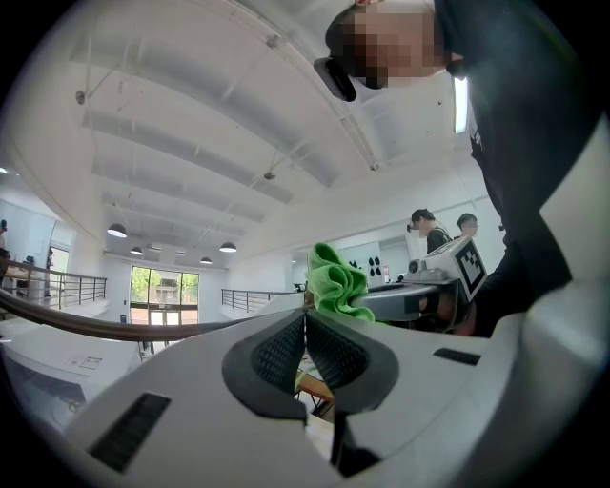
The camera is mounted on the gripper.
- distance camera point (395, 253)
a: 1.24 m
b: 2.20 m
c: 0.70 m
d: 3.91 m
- d
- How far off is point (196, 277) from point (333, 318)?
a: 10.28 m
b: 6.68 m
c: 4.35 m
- b
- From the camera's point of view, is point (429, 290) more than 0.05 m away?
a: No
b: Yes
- b
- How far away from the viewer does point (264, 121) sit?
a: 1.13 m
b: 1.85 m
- b
